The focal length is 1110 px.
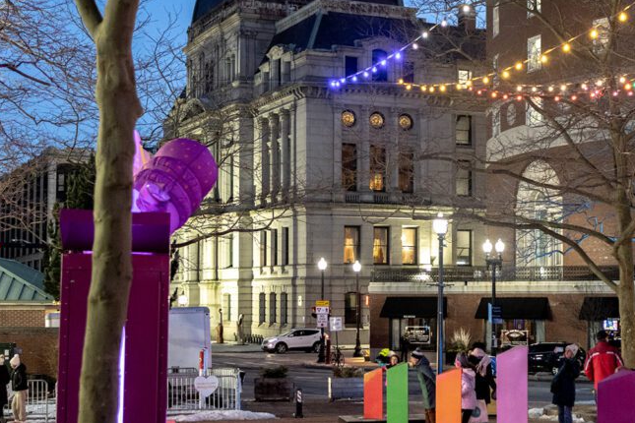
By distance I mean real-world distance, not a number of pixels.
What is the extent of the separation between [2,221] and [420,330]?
3547 centimetres

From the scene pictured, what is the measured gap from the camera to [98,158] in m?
7.58

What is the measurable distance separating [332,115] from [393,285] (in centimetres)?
1420

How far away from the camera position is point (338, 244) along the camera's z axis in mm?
73522

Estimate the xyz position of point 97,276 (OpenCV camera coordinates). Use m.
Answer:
(-1.44, 0.43, 7.35)

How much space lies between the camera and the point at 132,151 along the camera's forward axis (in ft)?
24.6

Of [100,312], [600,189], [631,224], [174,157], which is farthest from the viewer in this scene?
[600,189]

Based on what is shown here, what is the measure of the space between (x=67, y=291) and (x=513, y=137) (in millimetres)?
43054

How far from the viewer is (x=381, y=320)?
212 ft

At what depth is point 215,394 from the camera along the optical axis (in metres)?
28.5

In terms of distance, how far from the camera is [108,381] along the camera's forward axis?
7.41m

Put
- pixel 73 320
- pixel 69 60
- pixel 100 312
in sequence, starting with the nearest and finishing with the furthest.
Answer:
pixel 100 312
pixel 73 320
pixel 69 60

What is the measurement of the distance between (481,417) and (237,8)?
62312 mm

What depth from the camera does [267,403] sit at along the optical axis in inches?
1187

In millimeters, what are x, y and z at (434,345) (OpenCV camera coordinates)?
(6338, 7278, 59507)

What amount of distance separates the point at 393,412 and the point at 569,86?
825 centimetres

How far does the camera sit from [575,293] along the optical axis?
175 ft

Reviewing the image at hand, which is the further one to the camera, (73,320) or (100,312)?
(73,320)

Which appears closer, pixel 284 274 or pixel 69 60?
pixel 69 60

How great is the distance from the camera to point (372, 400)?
2155 centimetres

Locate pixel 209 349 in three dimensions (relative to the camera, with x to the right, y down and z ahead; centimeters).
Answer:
(-288, 369, 2964)

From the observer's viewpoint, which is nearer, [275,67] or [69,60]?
[69,60]

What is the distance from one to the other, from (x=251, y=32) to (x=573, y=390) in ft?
208
